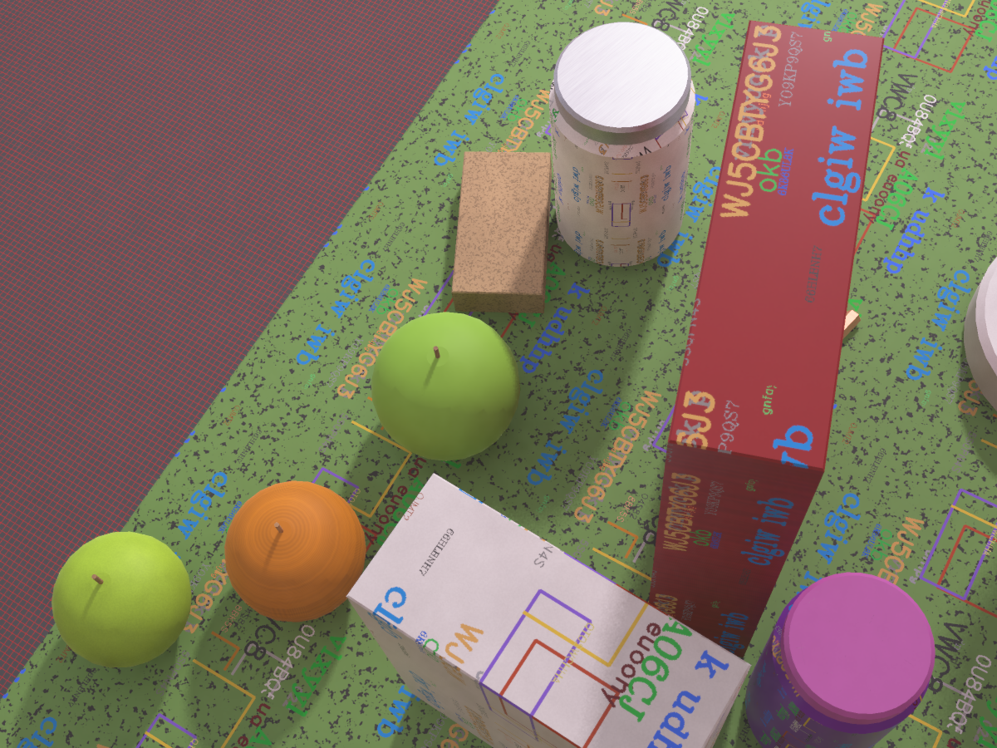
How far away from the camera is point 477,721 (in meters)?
0.618

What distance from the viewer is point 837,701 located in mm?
534

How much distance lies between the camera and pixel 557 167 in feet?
2.417

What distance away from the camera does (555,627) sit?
0.505m

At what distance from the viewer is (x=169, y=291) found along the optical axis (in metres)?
1.881

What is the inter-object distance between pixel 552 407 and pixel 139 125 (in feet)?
4.746

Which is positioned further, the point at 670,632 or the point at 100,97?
the point at 100,97

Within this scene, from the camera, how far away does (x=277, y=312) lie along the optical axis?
80.0 centimetres

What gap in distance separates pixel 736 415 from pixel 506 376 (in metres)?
0.271

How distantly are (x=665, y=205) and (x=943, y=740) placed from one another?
32.5 centimetres

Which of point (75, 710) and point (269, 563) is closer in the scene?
point (269, 563)

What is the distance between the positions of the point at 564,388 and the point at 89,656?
0.993 feet

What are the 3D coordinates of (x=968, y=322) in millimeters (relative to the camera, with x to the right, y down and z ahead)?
(273, -30, 747)

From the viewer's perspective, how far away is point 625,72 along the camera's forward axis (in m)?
0.683

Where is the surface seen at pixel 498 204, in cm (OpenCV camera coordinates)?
(0.0, -10.4, 79.2)

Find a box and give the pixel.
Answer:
[503,233]

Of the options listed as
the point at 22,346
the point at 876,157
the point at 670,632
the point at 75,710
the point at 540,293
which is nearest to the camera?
the point at 670,632

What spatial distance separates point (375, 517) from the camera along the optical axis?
2.421 ft
